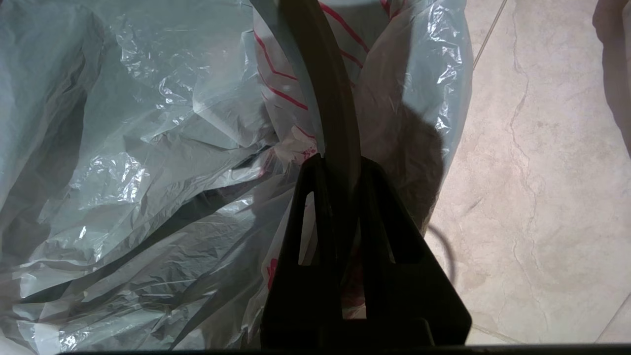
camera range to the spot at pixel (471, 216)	37.5 cm
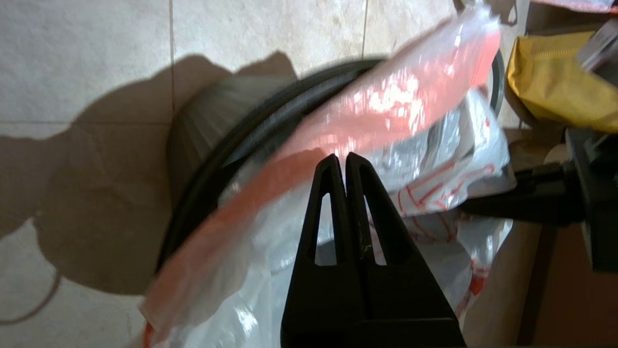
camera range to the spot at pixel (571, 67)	71.1 cm
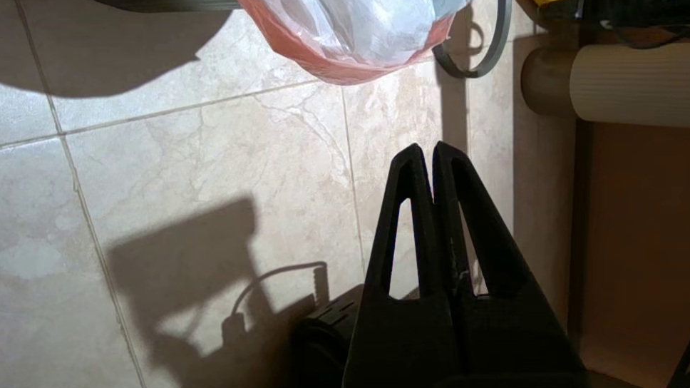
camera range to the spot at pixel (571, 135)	114.0 cm
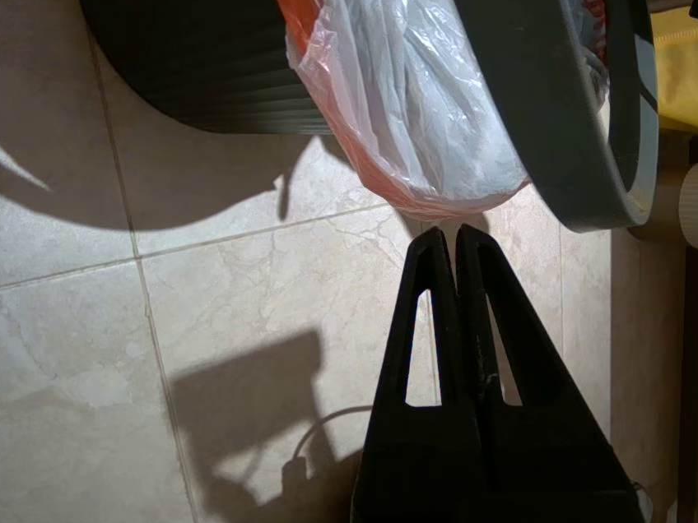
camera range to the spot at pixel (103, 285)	40.1 cm
